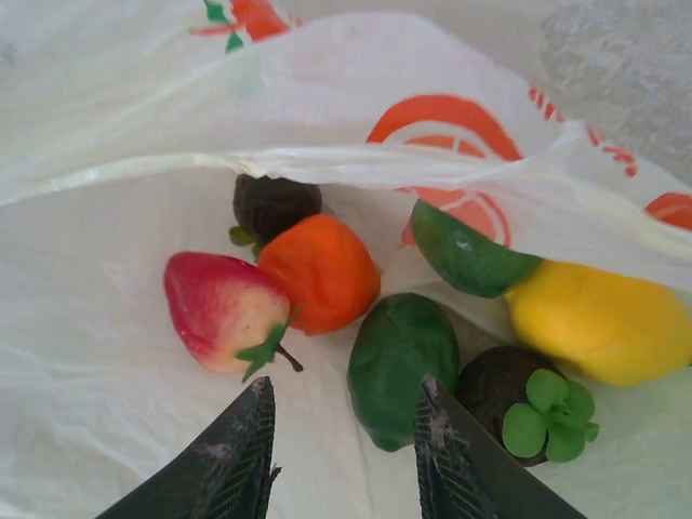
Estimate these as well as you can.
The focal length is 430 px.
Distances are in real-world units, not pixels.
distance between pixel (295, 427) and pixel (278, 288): 11.2 cm
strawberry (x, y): (223, 308)
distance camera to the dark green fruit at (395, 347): 22.7 cm
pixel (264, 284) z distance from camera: 23.0 cm
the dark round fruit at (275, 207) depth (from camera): 27.6 cm
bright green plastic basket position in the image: not visible
